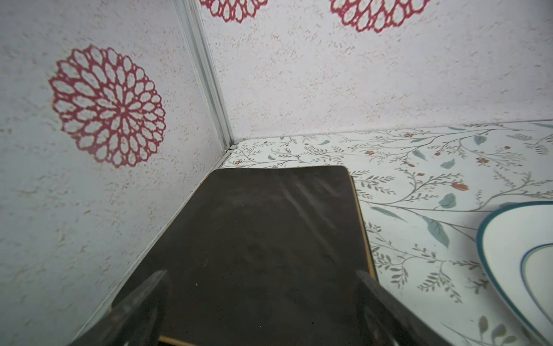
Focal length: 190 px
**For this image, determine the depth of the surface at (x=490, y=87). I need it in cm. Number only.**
36.0

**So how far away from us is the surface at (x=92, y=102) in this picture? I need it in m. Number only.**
0.276

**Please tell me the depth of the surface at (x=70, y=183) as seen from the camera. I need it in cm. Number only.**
25.2

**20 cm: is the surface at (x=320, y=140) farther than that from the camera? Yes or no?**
yes

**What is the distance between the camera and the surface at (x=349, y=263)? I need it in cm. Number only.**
15.3

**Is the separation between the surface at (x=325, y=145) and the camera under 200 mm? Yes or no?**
no

